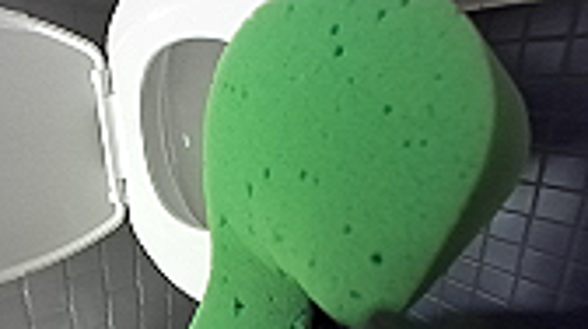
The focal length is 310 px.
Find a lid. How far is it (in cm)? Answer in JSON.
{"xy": [61, 208], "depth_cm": 44.6}
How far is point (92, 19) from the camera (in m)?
0.677
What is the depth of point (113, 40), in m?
0.422
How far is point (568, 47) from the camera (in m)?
0.414
